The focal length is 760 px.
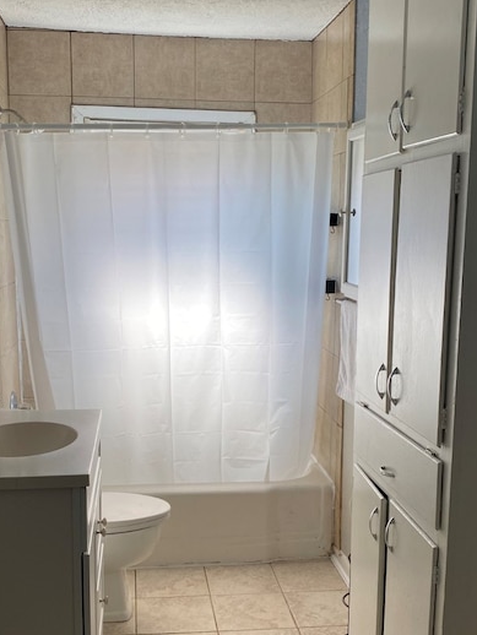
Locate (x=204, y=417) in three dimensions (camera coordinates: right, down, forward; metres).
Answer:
(-0.16, 0.45, 3.41)

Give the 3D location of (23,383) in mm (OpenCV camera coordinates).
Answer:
(-1051, 322, 3680)

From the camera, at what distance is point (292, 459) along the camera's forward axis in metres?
3.49

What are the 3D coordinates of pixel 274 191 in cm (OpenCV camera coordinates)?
(15, -54, 332)

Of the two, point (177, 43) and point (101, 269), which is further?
point (177, 43)

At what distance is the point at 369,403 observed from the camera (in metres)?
2.24

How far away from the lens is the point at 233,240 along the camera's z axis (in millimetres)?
3319

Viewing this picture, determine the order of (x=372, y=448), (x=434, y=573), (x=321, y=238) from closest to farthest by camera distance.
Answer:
1. (x=434, y=573)
2. (x=372, y=448)
3. (x=321, y=238)

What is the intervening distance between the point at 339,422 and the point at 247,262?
2.74ft

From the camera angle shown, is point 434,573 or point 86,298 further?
point 86,298

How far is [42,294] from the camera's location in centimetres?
321

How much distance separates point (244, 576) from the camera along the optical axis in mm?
3321

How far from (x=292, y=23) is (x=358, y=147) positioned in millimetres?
746

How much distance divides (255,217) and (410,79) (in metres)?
1.43

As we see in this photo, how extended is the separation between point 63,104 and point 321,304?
5.31 ft

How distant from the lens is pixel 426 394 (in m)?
1.83

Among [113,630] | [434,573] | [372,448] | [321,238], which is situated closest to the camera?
[434,573]

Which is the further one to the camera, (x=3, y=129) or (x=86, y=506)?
(x=3, y=129)

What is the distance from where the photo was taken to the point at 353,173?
337cm

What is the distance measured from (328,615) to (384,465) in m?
1.16

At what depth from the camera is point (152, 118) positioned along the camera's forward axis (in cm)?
384

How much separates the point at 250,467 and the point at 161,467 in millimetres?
412

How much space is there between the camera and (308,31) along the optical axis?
3.71 m
